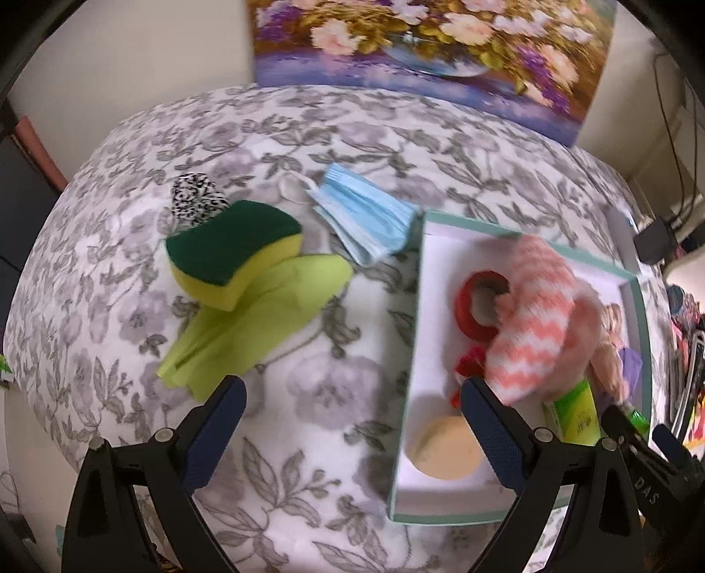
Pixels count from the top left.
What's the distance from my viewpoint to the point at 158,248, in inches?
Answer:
9.4 inches
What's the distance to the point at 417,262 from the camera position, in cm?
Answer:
22.6 centimetres
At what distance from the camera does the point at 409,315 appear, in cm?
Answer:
20.9 centimetres
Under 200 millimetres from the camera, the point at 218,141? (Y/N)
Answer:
N
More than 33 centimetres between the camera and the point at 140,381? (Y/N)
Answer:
N
